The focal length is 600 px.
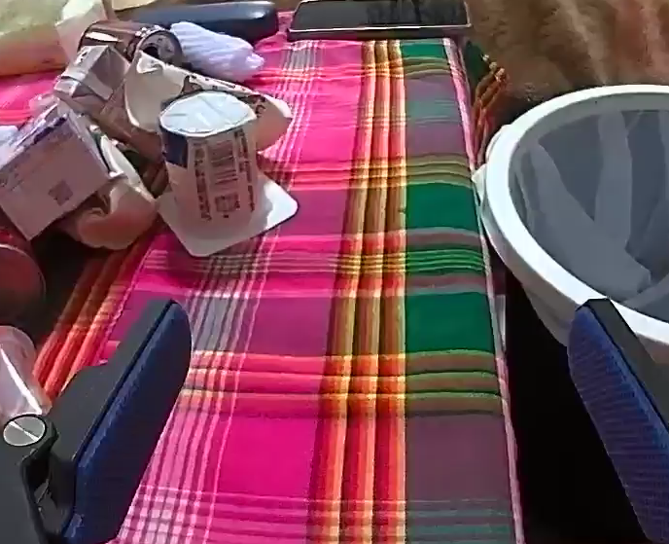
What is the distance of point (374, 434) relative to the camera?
202 millimetres

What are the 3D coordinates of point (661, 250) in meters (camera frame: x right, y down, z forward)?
(0.245, -0.007, 0.406)

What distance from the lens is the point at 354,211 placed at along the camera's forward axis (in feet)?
0.967

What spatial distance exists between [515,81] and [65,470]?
0.649 m

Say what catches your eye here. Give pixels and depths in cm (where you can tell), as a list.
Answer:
- dark case [214,17]
- phone [379,17]: 47.6 cm

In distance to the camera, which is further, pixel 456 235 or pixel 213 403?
pixel 456 235

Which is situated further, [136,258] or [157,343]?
[136,258]

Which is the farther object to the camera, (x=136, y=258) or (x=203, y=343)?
(x=136, y=258)

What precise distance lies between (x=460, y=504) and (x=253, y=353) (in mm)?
99

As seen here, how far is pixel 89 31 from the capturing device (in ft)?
1.403

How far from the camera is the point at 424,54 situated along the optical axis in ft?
1.403

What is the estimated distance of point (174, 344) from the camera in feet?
0.362

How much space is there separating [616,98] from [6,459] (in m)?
0.384

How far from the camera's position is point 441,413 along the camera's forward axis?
0.674 ft

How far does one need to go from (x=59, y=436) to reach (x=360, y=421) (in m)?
0.138

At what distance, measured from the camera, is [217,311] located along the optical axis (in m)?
0.254

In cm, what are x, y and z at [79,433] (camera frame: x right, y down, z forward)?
(-3.7, 2.5, 8.1)

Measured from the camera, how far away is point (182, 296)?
262mm
